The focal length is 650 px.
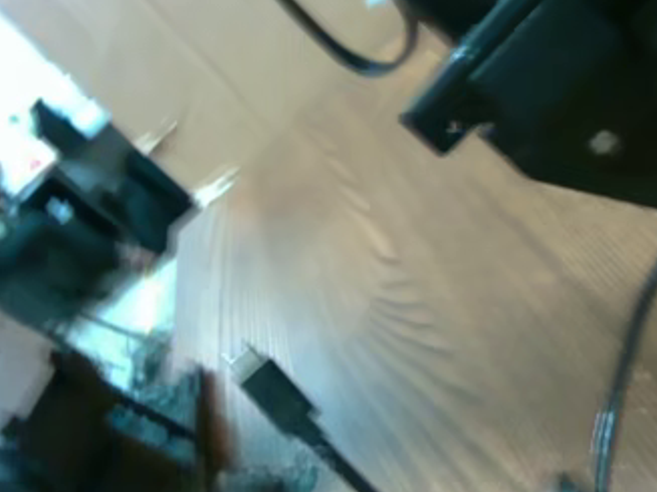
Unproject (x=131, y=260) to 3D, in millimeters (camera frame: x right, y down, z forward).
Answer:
(-1060, 81, 3786)

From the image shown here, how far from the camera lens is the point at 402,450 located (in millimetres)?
389

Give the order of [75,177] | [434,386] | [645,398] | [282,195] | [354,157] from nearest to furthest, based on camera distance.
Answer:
[645,398]
[434,386]
[354,157]
[282,195]
[75,177]

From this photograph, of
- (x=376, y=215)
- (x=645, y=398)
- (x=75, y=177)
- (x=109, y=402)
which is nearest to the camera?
(x=645, y=398)

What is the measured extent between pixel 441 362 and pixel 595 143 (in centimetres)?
28.7

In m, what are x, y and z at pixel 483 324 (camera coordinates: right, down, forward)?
(0.101, 0.051, 0.412)

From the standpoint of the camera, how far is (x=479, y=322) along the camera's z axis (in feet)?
1.37

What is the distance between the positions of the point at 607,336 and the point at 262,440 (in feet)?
0.90

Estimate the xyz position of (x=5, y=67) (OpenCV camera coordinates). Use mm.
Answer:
(-1543, -864, 3438)

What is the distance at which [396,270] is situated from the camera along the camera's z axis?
0.53 m

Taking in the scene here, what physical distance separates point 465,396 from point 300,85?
667 mm

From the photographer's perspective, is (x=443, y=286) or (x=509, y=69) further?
(x=443, y=286)

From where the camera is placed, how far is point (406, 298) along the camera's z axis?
0.49 metres

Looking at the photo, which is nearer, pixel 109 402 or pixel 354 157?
pixel 109 402

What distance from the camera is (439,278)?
47.9 cm

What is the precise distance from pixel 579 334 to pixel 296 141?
0.61m

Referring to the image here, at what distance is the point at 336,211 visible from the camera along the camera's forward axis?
67.4 cm

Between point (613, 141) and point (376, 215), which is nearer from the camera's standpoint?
point (613, 141)

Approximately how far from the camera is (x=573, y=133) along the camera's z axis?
147 millimetres

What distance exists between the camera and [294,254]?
2.215 feet

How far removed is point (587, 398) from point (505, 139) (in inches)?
8.56

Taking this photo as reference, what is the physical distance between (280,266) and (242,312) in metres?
0.06

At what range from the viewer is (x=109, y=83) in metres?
0.91
